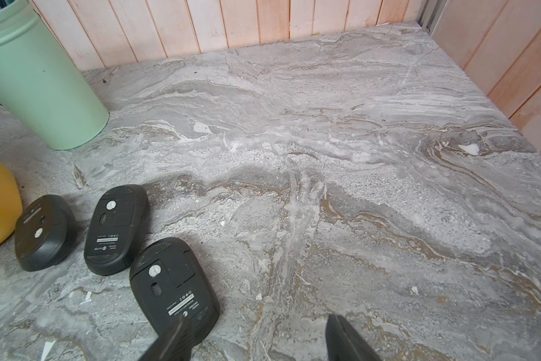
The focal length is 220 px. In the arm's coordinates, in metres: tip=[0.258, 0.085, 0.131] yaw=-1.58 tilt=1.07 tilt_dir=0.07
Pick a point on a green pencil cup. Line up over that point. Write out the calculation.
Green pencil cup: pixel (9, 53)
Spot straight below the gripper: (280, 345)
Gap right in the image ~ -0.295 m
Gap up in the image ~ 0.259 m
Image right, in the arm's axes = (cos(yaw), sin(yaw)) = (cos(-1.58), sin(-1.58)) = (-0.009, -1.000)
Image up, in the arm's axes = (-sin(yaw), cos(yaw)) = (1.000, -0.009)
Move = gap right * image right + gap up * image up = -0.295 * (-0.009, -1.000) + 0.259 * (1.000, -0.009) = (0.262, 0.293) m
Goal = tip + move = (0.258, 0.085) + (0.262, 0.293) = (0.520, 0.378) m
Length of the move = sqrt(0.262**2 + 0.293**2) = 0.393 m
Already lined up (within 0.02 m)? 0.393 >= 0.02, so no
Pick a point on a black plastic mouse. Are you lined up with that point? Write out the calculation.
Black plastic mouse: pixel (118, 225)
Spot straight below the gripper: (280, 345)
Gap right in the image ~ -0.168 m
Gap up in the image ~ 0.100 m
Image right, in the arm's axes = (cos(yaw), sin(yaw)) = (cos(-1.58), sin(-1.58)) = (-0.009, -1.000)
Image up, in the arm's axes = (-sin(yaw), cos(yaw)) = (1.000, -0.009)
Move = gap right * image right + gap up * image up = -0.168 * (-0.009, -1.000) + 0.100 * (1.000, -0.009) = (0.102, 0.167) m
Goal = tip + move = (0.258, 0.085) + (0.102, 0.167) = (0.360, 0.252) m
Length of the move = sqrt(0.102**2 + 0.167**2) = 0.196 m
Lined up (within 0.02 m)? 0.196 >= 0.02, so no
